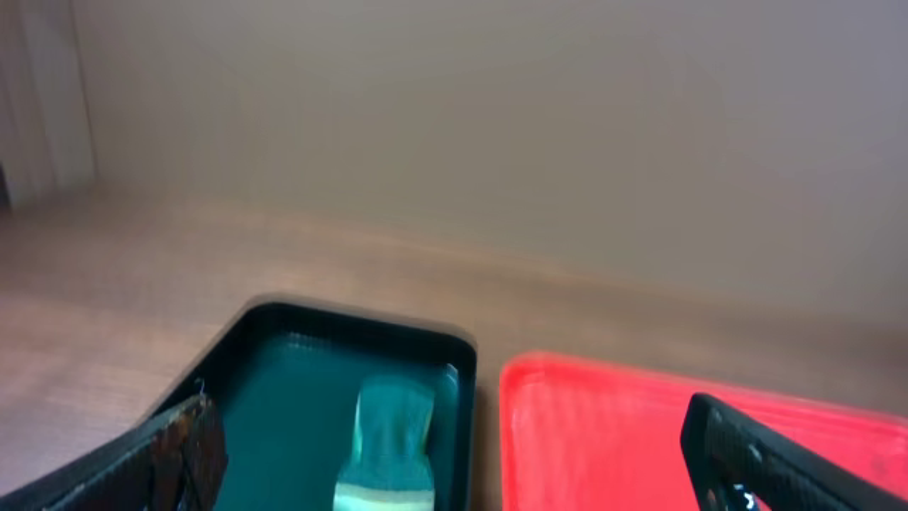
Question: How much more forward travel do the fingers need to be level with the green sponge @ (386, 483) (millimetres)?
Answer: 104 millimetres

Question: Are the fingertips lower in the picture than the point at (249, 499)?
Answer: no

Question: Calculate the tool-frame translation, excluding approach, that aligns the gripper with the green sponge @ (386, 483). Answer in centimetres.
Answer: 3.8 centimetres to the left, 15.4 centimetres down

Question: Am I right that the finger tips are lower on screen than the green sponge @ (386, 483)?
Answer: no

